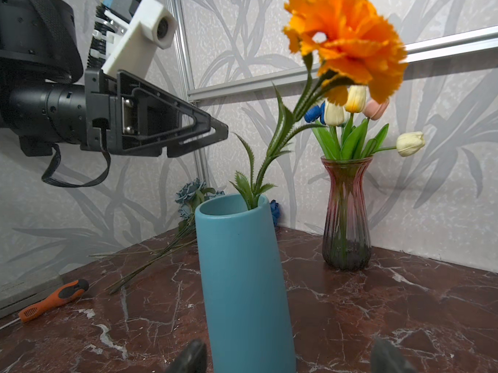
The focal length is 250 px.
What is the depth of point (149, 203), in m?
0.816
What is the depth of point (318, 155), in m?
0.674
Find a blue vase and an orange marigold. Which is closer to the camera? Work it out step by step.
Blue vase: at (248, 303), depth ≈ 23.4 cm
Orange marigold: at (346, 38), depth ≈ 12.8 cm
Depths: 12.8 < 23.4
Answer: orange marigold
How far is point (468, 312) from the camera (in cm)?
38.4
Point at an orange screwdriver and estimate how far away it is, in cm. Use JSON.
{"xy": [54, 297], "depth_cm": 46.3}
